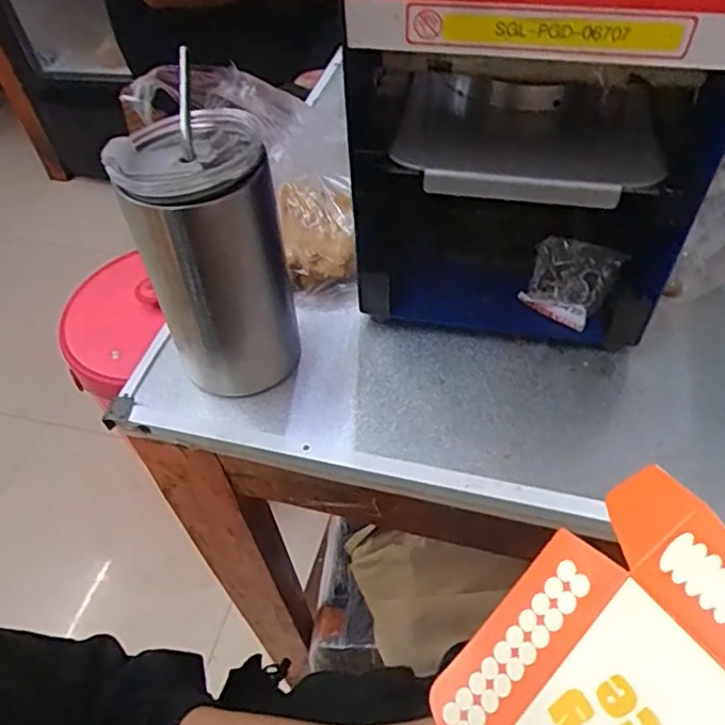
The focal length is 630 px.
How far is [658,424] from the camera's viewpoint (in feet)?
1.340

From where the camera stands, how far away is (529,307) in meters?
0.465

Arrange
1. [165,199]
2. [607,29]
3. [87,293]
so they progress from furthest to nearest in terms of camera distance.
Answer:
[87,293] → [165,199] → [607,29]

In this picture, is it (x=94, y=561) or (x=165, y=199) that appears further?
(x=94, y=561)

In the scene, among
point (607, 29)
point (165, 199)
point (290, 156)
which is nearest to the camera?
point (607, 29)

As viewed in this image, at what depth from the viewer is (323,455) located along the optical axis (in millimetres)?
410

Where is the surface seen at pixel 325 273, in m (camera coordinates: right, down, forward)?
(-0.029, -0.071, 0.500)

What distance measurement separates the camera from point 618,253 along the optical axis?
43.3 cm

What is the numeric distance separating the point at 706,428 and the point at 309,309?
0.295 metres

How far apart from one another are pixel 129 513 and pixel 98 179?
1.465 metres

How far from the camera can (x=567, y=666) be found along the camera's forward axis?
0.750 feet

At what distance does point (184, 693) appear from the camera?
368mm

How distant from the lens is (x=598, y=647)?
0.728ft

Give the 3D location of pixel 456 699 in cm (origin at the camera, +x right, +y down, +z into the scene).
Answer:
(3.9, 13.8, 25.7)

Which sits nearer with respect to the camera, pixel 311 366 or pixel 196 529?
pixel 311 366

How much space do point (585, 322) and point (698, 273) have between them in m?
0.105

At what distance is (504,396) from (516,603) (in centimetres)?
19.9

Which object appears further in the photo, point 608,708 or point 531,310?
point 531,310

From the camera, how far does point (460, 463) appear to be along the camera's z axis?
399mm

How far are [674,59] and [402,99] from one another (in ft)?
0.576

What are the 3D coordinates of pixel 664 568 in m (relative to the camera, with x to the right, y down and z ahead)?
(0.104, 0.071, 0.215)

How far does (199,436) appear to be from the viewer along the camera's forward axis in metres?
0.432

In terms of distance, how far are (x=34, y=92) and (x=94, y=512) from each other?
1601 mm
